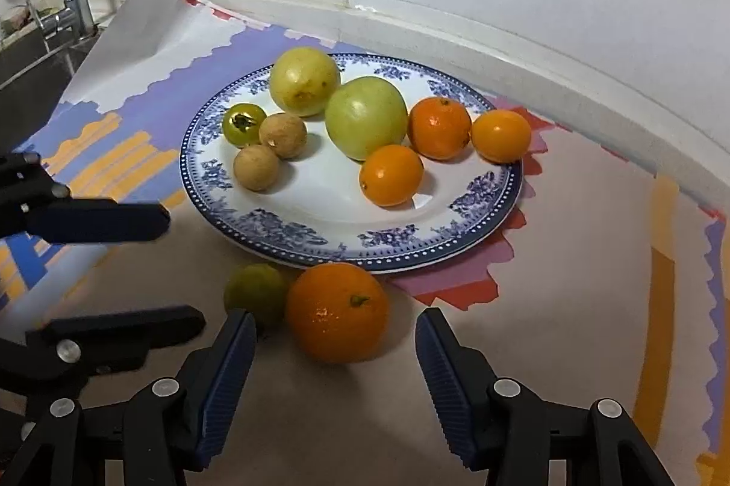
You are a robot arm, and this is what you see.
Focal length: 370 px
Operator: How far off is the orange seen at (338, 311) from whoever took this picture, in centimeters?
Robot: 12.8 centimeters
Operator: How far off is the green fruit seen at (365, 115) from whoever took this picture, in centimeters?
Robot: 19.7 centimeters
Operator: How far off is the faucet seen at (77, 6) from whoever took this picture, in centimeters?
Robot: 43.8 centimeters
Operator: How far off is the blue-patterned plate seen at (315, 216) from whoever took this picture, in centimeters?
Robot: 19.3 centimeters
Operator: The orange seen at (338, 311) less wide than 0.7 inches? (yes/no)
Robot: No
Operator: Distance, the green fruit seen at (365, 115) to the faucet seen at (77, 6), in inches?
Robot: 23.3 inches
